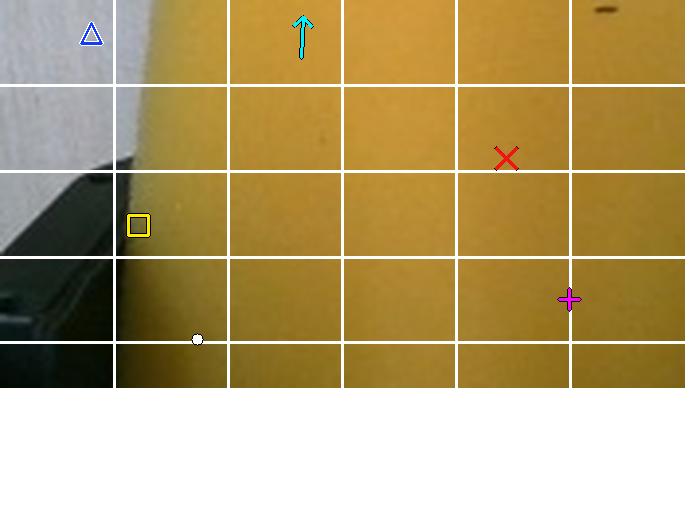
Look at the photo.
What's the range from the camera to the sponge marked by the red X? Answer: 7.3 cm
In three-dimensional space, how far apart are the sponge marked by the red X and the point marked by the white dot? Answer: 3.2 cm
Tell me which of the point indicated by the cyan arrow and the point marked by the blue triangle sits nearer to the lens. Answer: the point indicated by the cyan arrow
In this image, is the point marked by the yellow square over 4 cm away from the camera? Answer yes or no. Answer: yes
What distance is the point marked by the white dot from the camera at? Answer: 7.7 cm
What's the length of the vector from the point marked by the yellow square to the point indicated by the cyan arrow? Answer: 2.4 cm
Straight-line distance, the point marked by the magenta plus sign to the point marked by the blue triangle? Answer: 11.9 cm
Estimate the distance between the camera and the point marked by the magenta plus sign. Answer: 7.4 cm
